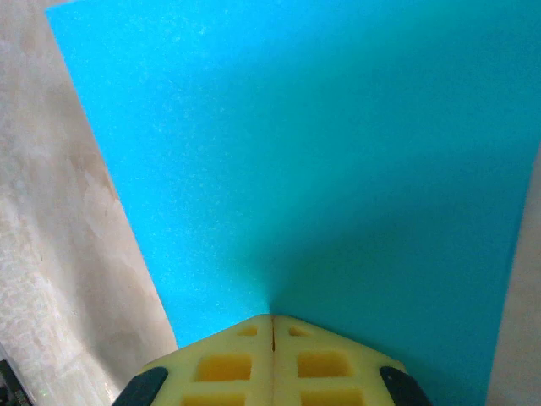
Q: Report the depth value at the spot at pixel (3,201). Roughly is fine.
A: About 11 inches
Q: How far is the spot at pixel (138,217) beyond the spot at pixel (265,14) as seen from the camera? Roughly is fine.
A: About 2 inches
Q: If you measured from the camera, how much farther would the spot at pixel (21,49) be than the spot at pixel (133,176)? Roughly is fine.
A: About 3 inches
